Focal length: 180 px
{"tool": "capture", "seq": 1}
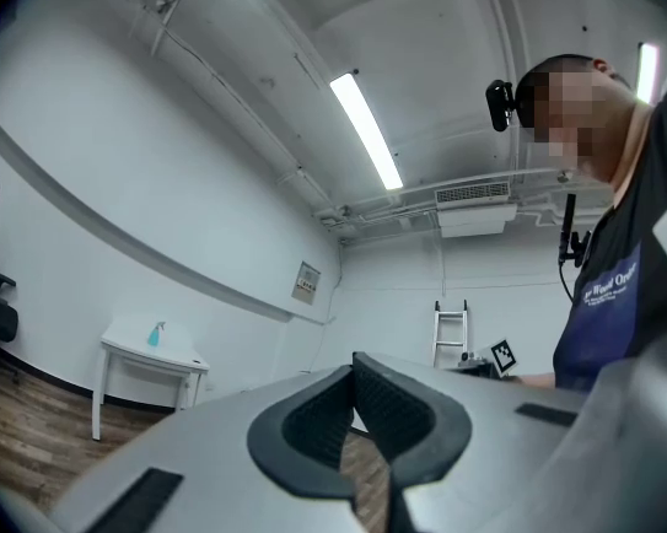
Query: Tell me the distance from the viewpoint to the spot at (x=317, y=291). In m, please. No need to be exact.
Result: 3.0m
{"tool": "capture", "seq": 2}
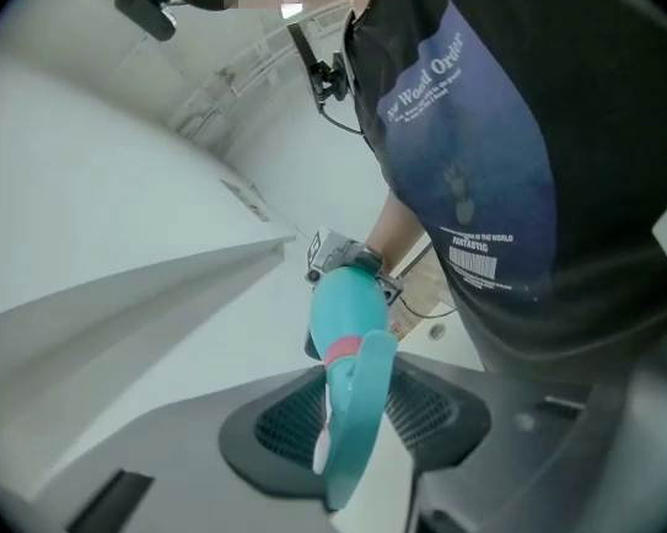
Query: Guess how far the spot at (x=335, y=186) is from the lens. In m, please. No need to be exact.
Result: 2.3m
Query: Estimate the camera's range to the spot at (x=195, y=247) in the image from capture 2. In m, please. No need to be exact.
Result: 0.5m
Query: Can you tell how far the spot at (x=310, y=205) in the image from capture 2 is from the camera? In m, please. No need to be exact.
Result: 2.3m
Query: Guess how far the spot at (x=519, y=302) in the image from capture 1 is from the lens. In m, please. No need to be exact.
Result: 1.7m
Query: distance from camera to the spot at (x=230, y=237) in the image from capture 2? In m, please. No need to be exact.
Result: 0.8m
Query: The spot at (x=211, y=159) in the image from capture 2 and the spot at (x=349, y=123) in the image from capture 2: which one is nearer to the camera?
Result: The spot at (x=211, y=159) in the image from capture 2
